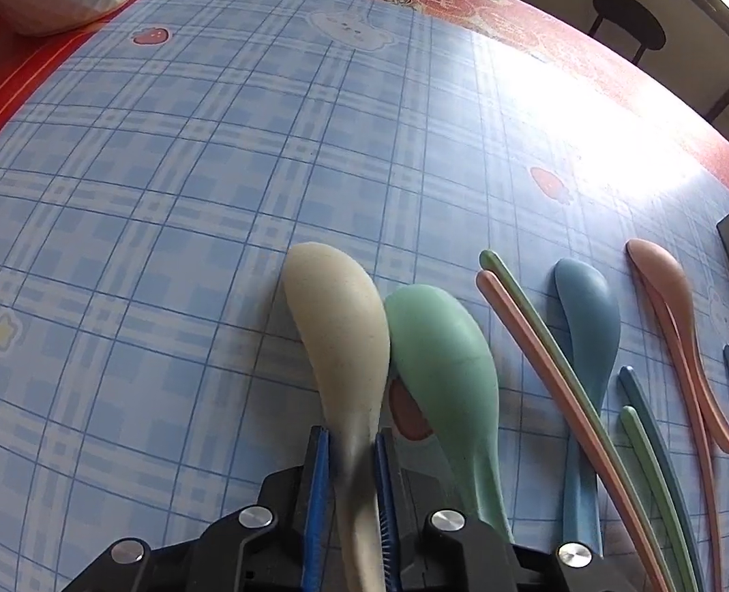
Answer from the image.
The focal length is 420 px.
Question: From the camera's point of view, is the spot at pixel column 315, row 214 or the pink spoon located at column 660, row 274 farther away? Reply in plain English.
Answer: The pink spoon located at column 660, row 274, by depth.

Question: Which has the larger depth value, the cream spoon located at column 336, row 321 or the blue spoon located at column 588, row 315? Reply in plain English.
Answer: The blue spoon is deeper.

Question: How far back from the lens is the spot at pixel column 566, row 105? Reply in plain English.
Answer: It's about 0.287 meters away.

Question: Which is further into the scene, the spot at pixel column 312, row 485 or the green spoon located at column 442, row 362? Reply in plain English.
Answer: The green spoon located at column 442, row 362 lies farther out.

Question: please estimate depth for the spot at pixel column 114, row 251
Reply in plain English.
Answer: It's 0.141 meters away.

